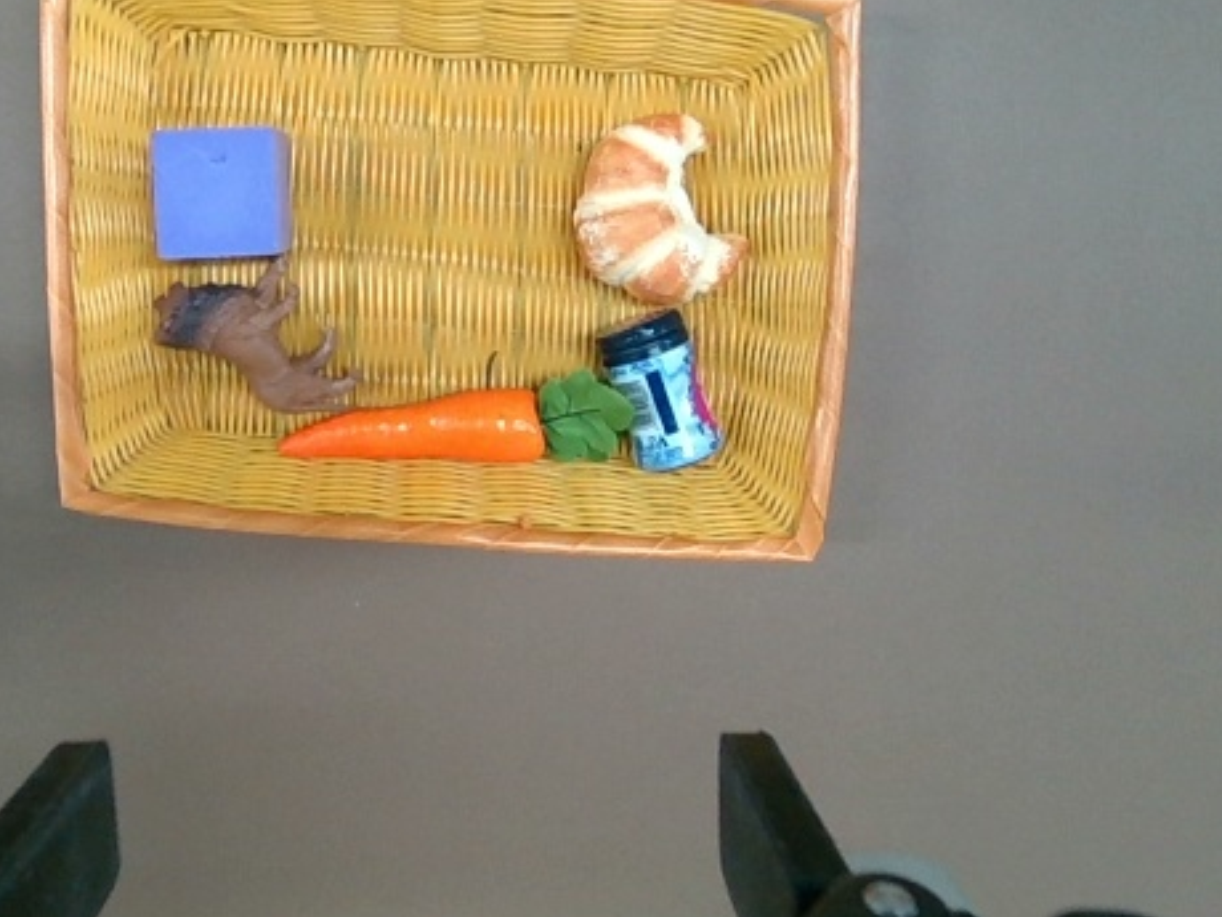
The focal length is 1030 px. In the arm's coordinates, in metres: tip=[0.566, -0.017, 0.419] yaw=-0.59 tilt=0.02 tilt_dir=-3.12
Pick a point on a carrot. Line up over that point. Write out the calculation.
Carrot: at (474, 423)
Going straight down, the gripper lands at: (475, 394)
Offset right in the image ≈ -0.001 m
Offset up in the image ≈ -0.015 m
Image right, in the arm's axes = (cos(yaw), sin(yaw)) = (cos(-0.59), sin(-0.59)) = (0.831, -0.556)
Image up, in the arm's axes = (-sin(yaw), cos(yaw)) = (0.556, 0.831)
Move = offset right · image right + offset up · image up = -0.001 · (0.831, -0.556) + (-0.015) · (0.556, 0.831) = (-0.009, -0.012) m
Goal = tip + move = (0.566, -0.017) + (-0.009, -0.012) = (0.557, -0.029) m
Length of the move = √((-0.009)² + (-0.012)²) = 0.015 m
Lined up already (within 0.02 m)? 0.015 < 0.02, so yes
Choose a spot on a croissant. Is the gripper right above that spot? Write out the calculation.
Croissant: at (646, 245)
Going straight down, the gripper lands at: (475, 394)
Offset right in the image ≈ 0.087 m
Offset up in the image ≈ 0.078 m
Image right, in the arm's axes = (cos(yaw), sin(yaw)) = (cos(-0.59), sin(-0.59)) = (0.831, -0.556)
Image up, in the arm's axes = (-sin(yaw), cos(yaw)) = (0.556, 0.831)
Move = offset right · image right + offset up · image up = 0.087 · (0.831, -0.556) + 0.078 · (0.556, 0.831) = (0.116, 0.016) m
Goal = tip + move = (0.566, -0.017) + (0.116, 0.016) = (0.682, -0.001) m
Length of the move = √(0.116² + 0.016²) = 0.117 m
Lined up (within 0.02 m)? 0.117 ≥ 0.02, so no
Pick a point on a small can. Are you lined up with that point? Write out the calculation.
Small can: at (646, 352)
Going straight down, the gripper lands at: (475, 394)
Offset right in the image ≈ 0.088 m
Offset up in the image ≈ 0.024 m
Image right, in the arm's axes = (cos(yaw), sin(yaw)) = (cos(-0.59), sin(-0.59)) = (0.831, -0.556)
Image up, in the arm's axes = (-sin(yaw), cos(yaw)) = (0.556, 0.831)
Move = offset right · image right + offset up · image up = 0.088 · (0.831, -0.556) + 0.024 · (0.556, 0.831) = (0.086, -0.029) m
Goal = tip + move = (0.566, -0.017) + (0.086, -0.029) = (0.652, -0.046) m
Length of the move = √(0.086² + (-0.029)²) = 0.091 m
Lined up (within 0.02 m)? 0.091 ≥ 0.02, so no
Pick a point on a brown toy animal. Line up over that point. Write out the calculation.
Brown toy animal: at (227, 320)
Going straight down, the gripper lands at: (475, 394)
Offset right in the image ≈ -0.128 m
Offset up in the image ≈ 0.042 m
Image right, in the arm's axes = (cos(yaw), sin(yaw)) = (cos(-0.59), sin(-0.59)) = (0.831, -0.556)
Image up, in the arm's axes = (-sin(yaw), cos(yaw)) = (0.556, 0.831)
Move = offset right · image right + offset up · image up = -0.128 · (0.831, -0.556) + 0.042 · (0.556, 0.831) = (-0.083, 0.106) m
Goal = tip + move = (0.566, -0.017) + (-0.083, 0.106) = (0.483, 0.089) m
Length of the move = √((-0.083)² + 0.106²) = 0.135 m
Lined up already (within 0.02 m)? 0.135 ≥ 0.02, so no
